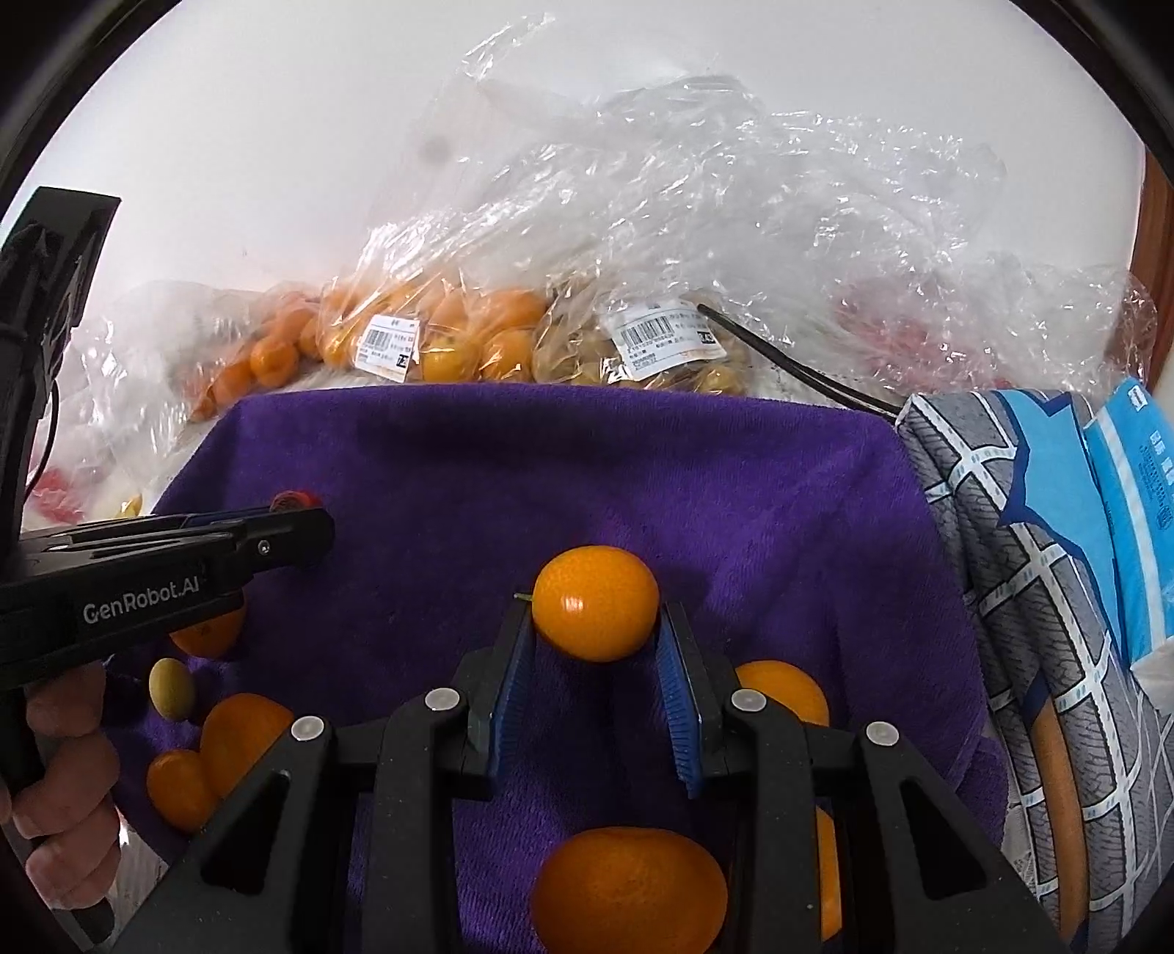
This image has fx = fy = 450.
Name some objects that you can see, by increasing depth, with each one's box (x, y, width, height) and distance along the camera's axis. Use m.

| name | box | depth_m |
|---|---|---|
| purple towel | [111, 385, 895, 568] | 0.138 |
| clear plastic bag | [320, 18, 836, 383] | 0.210 |

